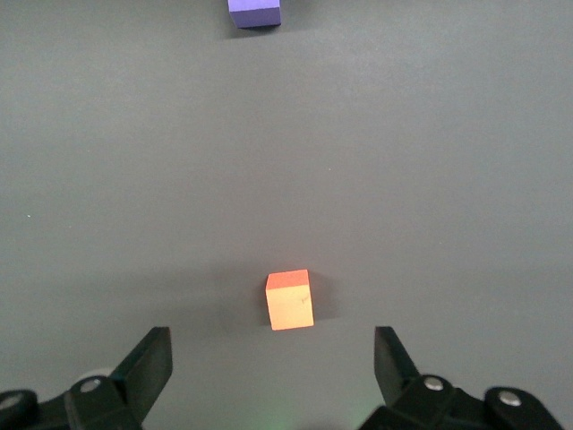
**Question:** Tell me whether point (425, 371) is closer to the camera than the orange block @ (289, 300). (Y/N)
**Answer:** N

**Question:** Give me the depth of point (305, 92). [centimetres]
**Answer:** 48.6

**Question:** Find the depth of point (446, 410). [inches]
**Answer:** 3.7

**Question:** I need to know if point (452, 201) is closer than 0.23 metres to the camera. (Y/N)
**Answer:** N

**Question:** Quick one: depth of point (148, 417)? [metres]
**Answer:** 0.597

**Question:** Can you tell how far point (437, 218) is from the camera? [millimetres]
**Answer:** 517

